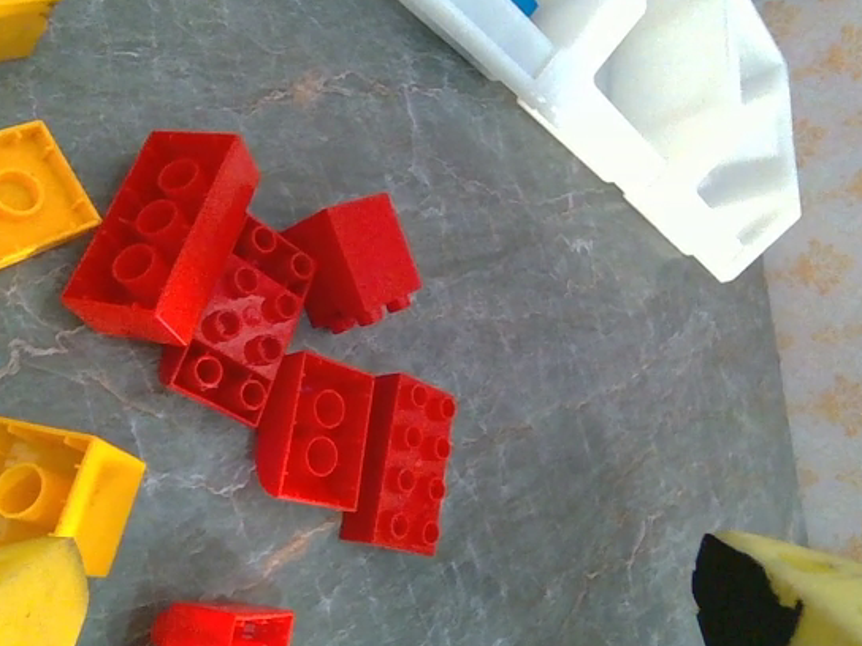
Q: The long white translucent plastic tray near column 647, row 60 on the left side of the tool?
1) No
2) Yes
A: 1
Q: What is the vertical displacement of the long white translucent plastic tray from the gripper axis in the gripper's frame?
1) down: 5.7 centimeters
2) up: 5.7 centimeters
A: 2
Q: How far in the gripper's pointing direction does the long white translucent plastic tray lie beyond the fingertips?
1) 85.3 centimeters
2) 40.2 centimeters
3) 181.0 centimeters
A: 2
